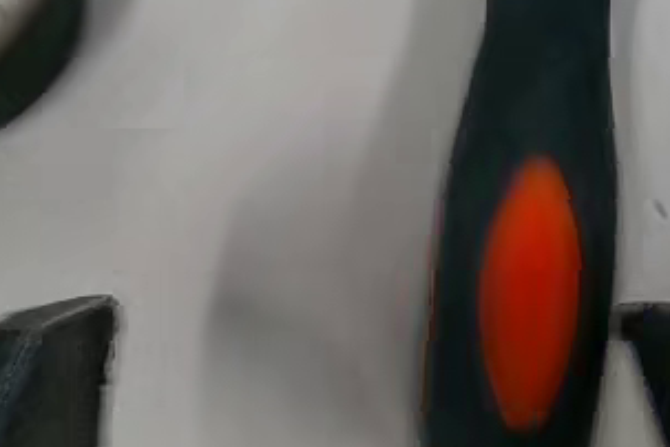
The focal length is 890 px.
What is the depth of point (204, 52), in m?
0.134
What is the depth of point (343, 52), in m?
0.133
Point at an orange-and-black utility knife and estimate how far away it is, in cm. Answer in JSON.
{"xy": [525, 251], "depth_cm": 11.2}
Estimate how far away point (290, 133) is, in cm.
13.1
